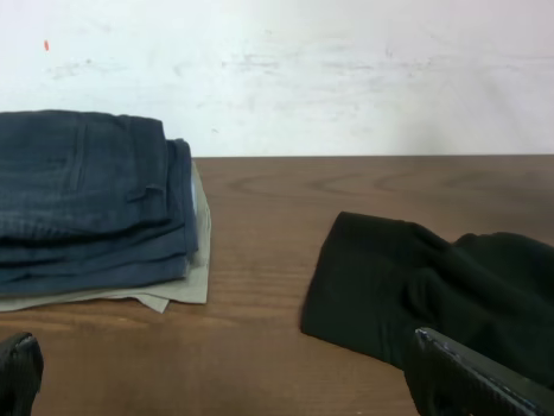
if the hand moves 4.7 inches straight ahead, does it still fall short of the black garment at pixel (495, 289)
(Y/N) Y.
Give me the fingertip distance to the dark cloth at pixel (46, 203). Answer in inches. Just the number. 11.5
Is the black garment at pixel (495, 289) left or right of the robot hand? right
